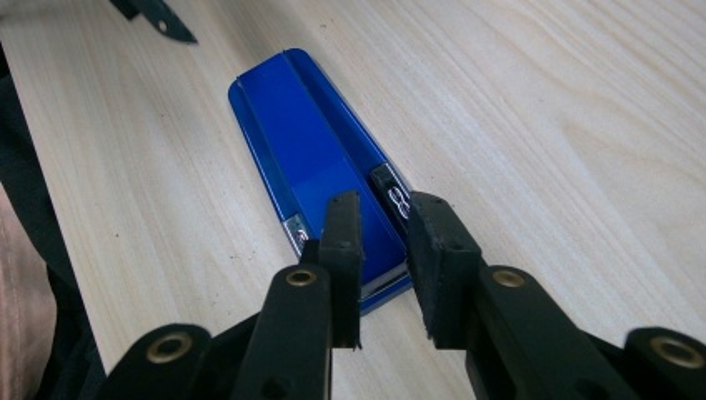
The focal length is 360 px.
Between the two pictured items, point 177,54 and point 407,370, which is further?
point 177,54

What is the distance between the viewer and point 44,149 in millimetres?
209

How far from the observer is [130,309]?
172mm

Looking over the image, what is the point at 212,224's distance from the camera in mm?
178

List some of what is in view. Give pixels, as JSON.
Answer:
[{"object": "stapler", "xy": [317, 157]}]

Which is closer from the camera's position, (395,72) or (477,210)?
(477,210)

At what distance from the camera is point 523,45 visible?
0.18 m

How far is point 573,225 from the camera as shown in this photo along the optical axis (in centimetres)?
15.4

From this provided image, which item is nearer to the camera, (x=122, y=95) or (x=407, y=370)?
(x=407, y=370)

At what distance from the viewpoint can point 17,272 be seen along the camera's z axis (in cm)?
20.5

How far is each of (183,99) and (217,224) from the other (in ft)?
0.26

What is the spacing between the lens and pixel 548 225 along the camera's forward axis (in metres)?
0.15

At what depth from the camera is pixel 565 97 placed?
171mm

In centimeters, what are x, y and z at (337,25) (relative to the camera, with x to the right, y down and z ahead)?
(-0.8, -9.8, 20.2)

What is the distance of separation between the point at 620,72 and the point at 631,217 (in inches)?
2.80

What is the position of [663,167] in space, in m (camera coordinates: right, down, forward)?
(0.135, -0.015, 0.155)

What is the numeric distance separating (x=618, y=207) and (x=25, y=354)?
30.4 centimetres

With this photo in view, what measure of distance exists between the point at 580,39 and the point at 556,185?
0.260 feet
